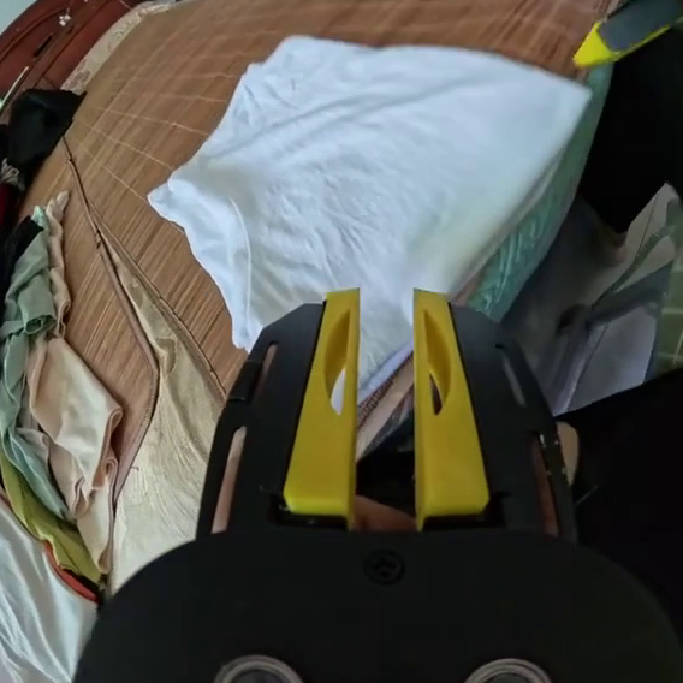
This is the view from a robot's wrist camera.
What is the distance between the camera and the spot at <637, 420>, in mm? Tell me briefly. -> Roughly 172 millimeters from the viewpoint.
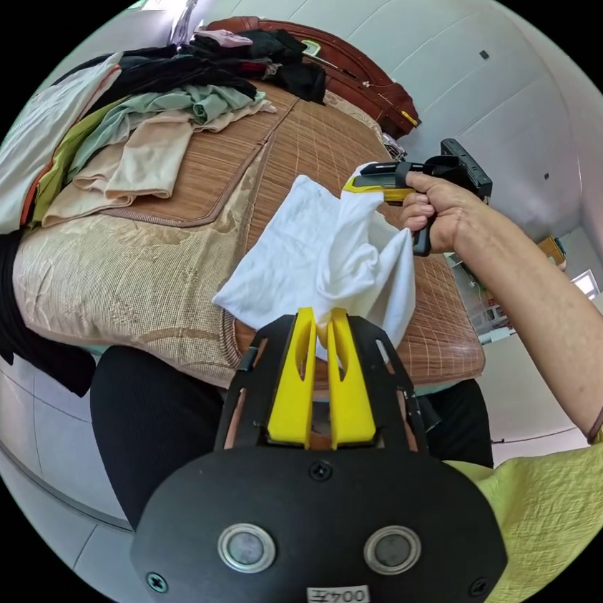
What is the distance between the camera and the spot at <232, 304>, in mm? Tell me briefly. -> Roughly 204 millimeters from the viewpoint.
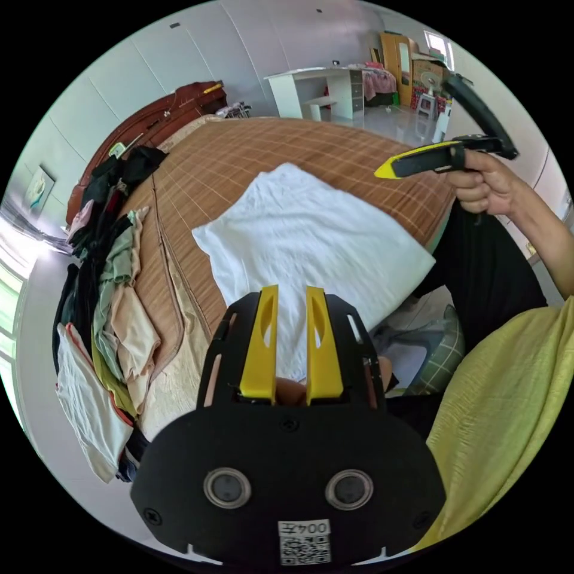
What is the distance between the camera and the spot at <209, 293>, in mm? Tell me briefly. -> Roughly 344 millimeters from the viewpoint.
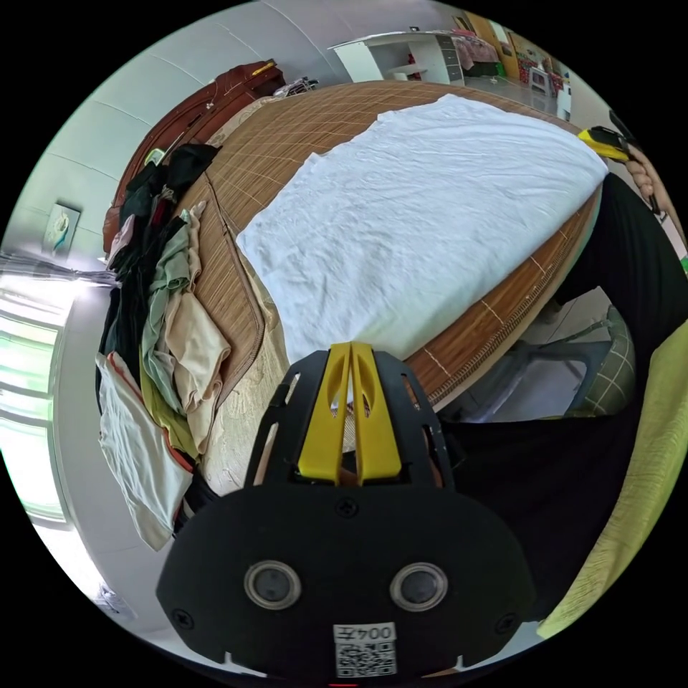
What is the distance between the camera and the spot at <259, 310>, in mm? Tell me briefly. -> Roughly 310 millimeters from the viewpoint.
